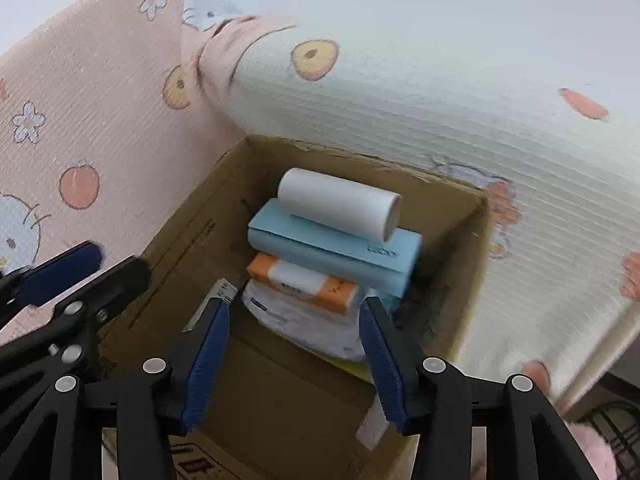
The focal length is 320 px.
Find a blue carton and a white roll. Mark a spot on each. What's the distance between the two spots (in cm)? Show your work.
Blue carton: at (382, 267), depth ≈ 25.2 cm
White roll: at (360, 209), depth ≈ 24.9 cm
Offset in the image plane ≈ 5.2 cm
Depth offset = 25.2 - 24.9 = 0.3 cm
Straight-line distance = √(offset in the image plane² + depth offset²) = √(5.2² + 0.3²) = 5.2 cm
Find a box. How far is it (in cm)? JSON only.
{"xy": [274, 463], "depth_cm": 29.0}
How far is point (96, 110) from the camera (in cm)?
36.7
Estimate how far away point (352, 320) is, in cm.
28.6
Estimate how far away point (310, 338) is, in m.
0.31
